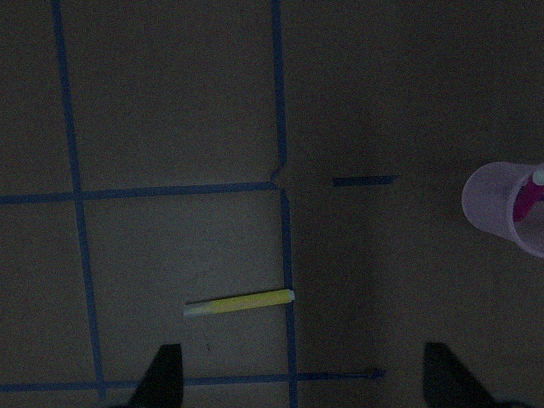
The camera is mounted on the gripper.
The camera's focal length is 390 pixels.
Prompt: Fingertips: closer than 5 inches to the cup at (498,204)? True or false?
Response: False.

